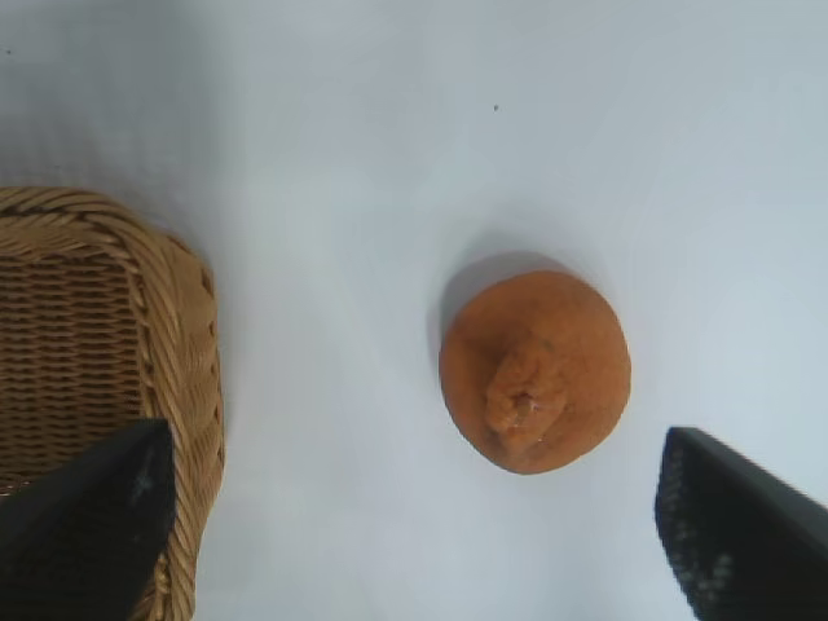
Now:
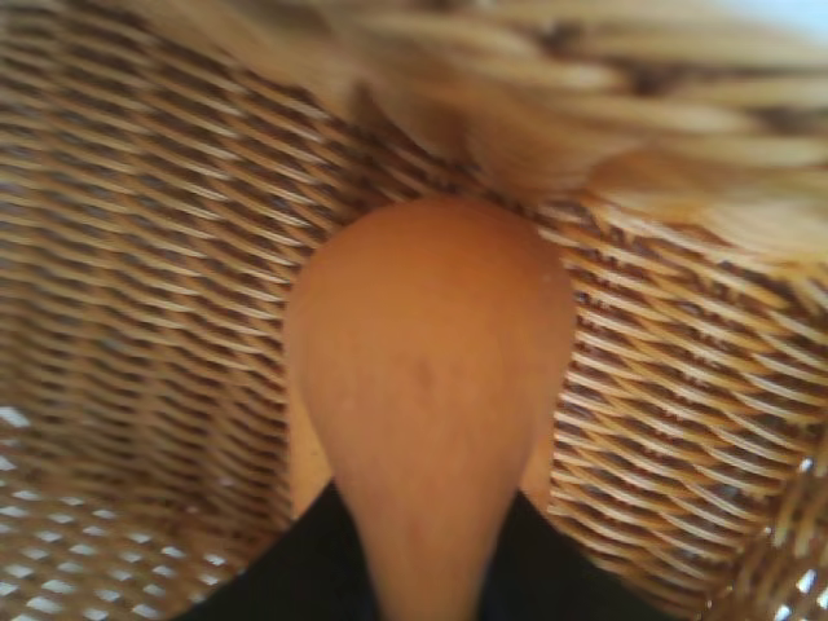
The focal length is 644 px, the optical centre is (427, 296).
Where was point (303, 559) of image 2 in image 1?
on the gripper
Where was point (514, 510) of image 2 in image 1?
on the gripper
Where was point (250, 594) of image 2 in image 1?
on the gripper
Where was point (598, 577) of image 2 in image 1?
on the gripper
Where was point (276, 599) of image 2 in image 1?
on the gripper
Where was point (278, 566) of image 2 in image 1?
on the gripper
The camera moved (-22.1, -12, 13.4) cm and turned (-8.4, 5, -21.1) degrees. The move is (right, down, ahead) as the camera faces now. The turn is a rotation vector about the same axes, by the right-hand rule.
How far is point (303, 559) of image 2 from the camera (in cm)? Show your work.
Same point in image 1: it moves with the camera, so can't triangulate
Estimated depth ≈ 7.2 cm
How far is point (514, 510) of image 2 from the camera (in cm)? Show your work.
Same point in image 1: it moves with the camera, so can't triangulate
Estimated depth ≈ 8.5 cm
